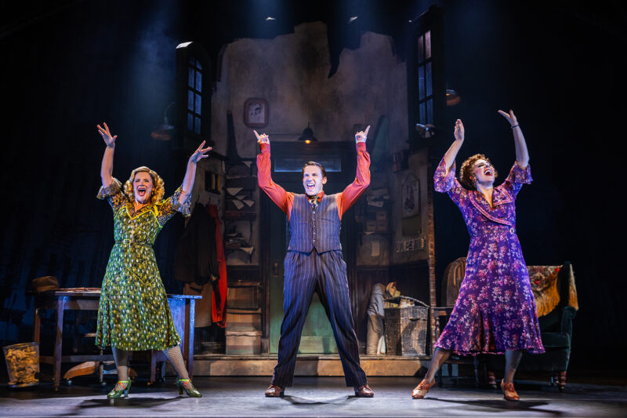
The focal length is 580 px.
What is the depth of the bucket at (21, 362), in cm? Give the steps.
Edge pixels: (21, 343), (21, 387)
Real size ≈ 35.1 cm
Size in the image = 387 - 343 = 44 px
Distance = focal length * real size / size in the image = 580 * 35.1 / 44 = 462.7 cm
